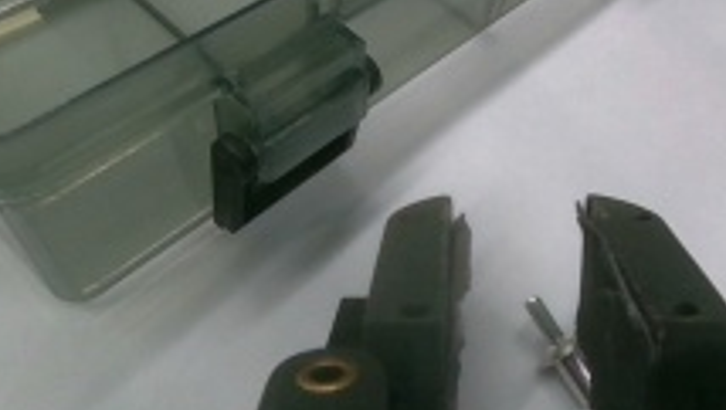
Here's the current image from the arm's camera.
can see the small metal rivet - 1.
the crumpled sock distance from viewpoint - No crumpled sock in this image.
